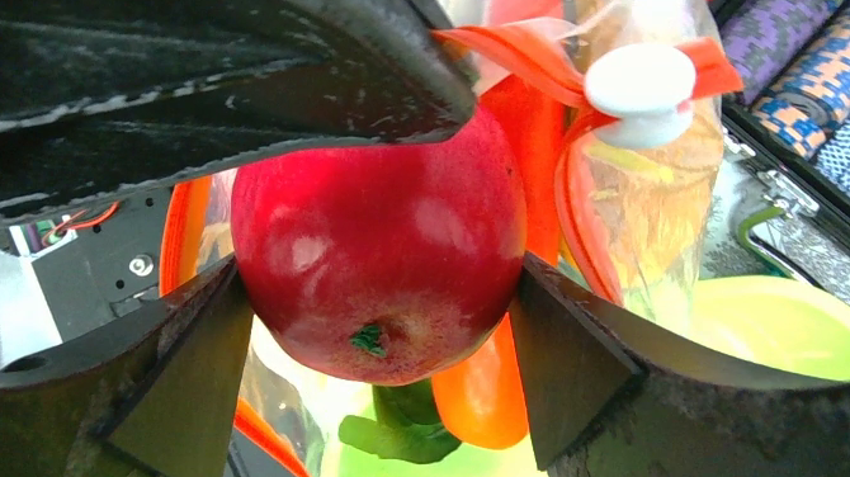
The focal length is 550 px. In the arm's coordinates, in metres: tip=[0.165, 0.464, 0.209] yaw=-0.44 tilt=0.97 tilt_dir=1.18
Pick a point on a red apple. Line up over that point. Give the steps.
Red apple: pixel (379, 232)
Spot straight below the gripper: (380, 262)
Error right in the image ≈ 0.005 m
Error up in the image ≈ 0.007 m
Image right, in the arm's axes = (cos(yaw), sin(yaw)) = (cos(-0.44), sin(-0.44)) = (0.905, -0.426)
Image up, in the arm's axes = (-sin(yaw), cos(yaw)) = (0.426, 0.905)
Move = error right × image right + error up × image up = 0.005 × (0.905, -0.426) + 0.007 × (0.426, 0.905) = (0.008, 0.004) m
New position = tip + move = (0.165, 0.464) + (0.008, 0.004) = (0.173, 0.468) m
Length of the move = √(0.008² + 0.004²) = 0.009 m
Lined up before moving (within 0.02 m)? 0.009 < 0.02, so yes
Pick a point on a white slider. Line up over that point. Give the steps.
White slider: pixel (641, 78)
Spot straight below the gripper: (380, 262)
Error right in the image ≈ 0.045 m
Error up in the image ≈ 0.029 m
Image right, in the arm's axes = (cos(yaw), sin(yaw)) = (cos(-0.44), sin(-0.44)) = (0.905, -0.426)
Image up, in the arm's axes = (-sin(yaw), cos(yaw)) = (0.426, 0.905)
Move = error right × image right + error up × image up = 0.045 × (0.905, -0.426) + 0.029 × (0.426, 0.905) = (0.053, 0.007) m
New position = tip + move = (0.165, 0.464) + (0.053, 0.007) = (0.218, 0.471) m
Length of the move = √(0.053² + 0.007²) = 0.053 m
Lined up before moving (within 0.02 m)? 0.053 ≥ 0.02, so no
